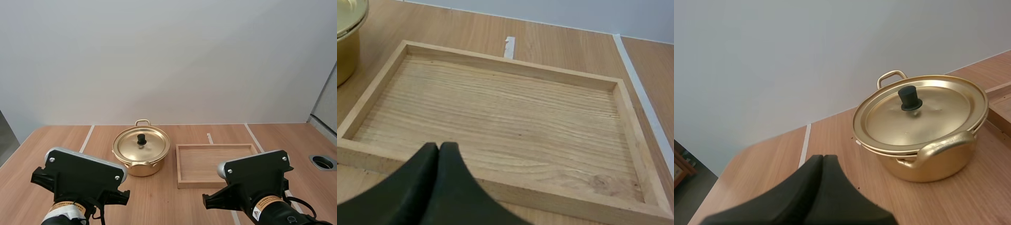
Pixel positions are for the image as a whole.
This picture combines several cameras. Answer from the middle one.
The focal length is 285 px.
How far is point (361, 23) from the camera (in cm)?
27.8
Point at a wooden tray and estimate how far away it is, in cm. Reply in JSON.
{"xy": [485, 111], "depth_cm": 28.3}
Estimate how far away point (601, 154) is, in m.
0.255
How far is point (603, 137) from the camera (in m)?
0.270
